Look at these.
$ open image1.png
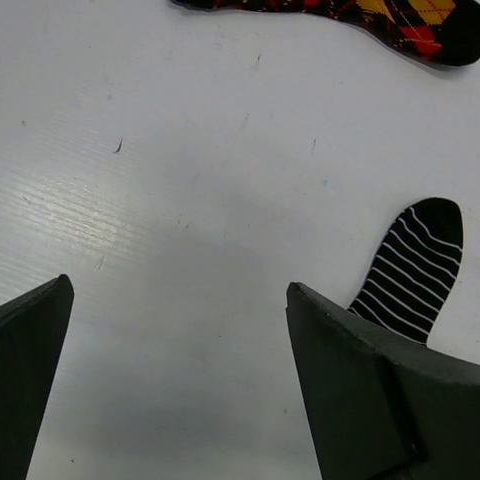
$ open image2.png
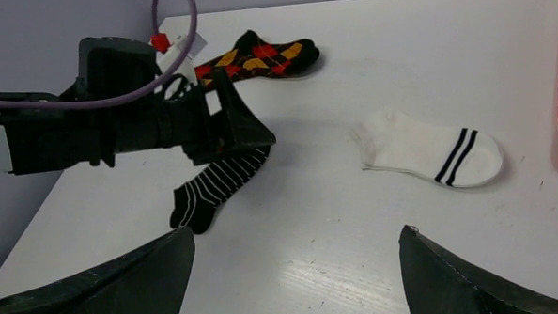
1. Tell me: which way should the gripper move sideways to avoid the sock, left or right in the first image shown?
left
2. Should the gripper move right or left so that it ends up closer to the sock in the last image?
right
